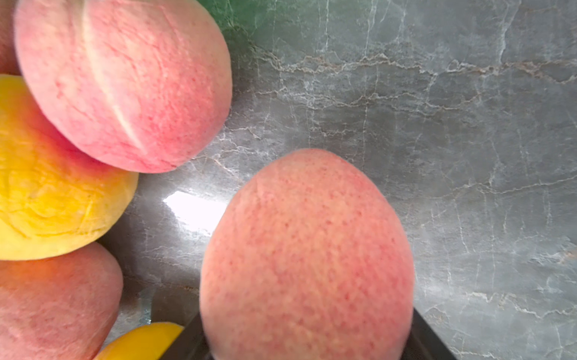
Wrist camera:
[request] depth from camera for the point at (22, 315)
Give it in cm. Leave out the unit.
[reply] 12.8
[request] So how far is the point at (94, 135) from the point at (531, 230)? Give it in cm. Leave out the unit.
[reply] 22.3
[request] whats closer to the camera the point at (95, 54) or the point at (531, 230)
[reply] point at (95, 54)
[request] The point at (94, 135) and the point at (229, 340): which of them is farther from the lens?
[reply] point at (94, 135)
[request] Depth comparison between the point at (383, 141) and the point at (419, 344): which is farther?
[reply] point at (383, 141)
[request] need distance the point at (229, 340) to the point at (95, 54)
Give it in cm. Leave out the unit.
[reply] 9.0
